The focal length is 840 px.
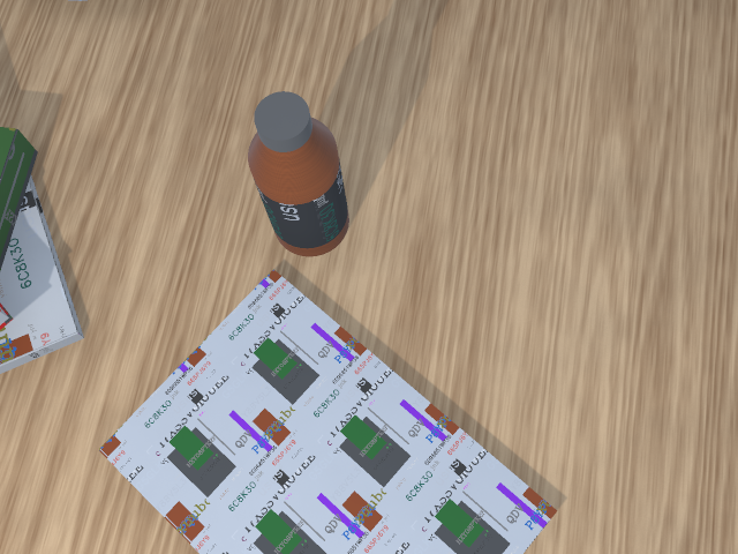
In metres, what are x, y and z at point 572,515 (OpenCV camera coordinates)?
(0.120, 0.141, 0.500)

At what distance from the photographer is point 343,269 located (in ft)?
1.843

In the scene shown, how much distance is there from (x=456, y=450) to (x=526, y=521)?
0.056 meters

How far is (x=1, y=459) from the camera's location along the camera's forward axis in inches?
20.80

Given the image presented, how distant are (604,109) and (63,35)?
1.343 ft

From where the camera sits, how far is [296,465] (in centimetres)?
50.7

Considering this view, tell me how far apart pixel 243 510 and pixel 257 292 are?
5.43 inches

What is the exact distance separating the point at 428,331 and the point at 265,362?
10.6 cm

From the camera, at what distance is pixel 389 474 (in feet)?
1.647

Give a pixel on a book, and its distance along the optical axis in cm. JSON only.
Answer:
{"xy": [314, 448], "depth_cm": 51.0}

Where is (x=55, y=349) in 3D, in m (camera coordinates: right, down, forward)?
(-0.208, 0.048, 0.550)

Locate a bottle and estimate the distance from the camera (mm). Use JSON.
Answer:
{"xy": [298, 176], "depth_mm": 468}

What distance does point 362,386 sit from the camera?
1.712ft

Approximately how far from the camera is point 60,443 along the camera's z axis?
1.739 feet

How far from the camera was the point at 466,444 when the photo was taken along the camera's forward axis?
506mm

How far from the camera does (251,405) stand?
1.709 feet
